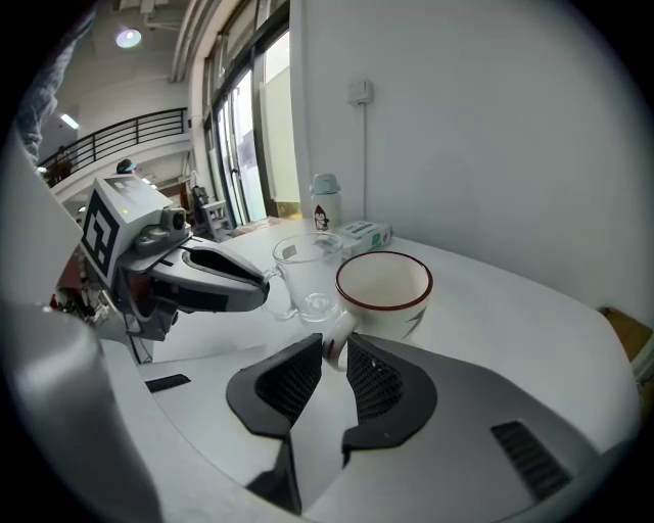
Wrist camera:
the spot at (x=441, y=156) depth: 0.353 meters
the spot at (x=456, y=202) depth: 0.381 meters
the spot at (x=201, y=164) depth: 2.528 meters
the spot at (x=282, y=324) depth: 0.204 meters
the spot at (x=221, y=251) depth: 0.147 meters
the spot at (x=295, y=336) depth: 0.186 meters
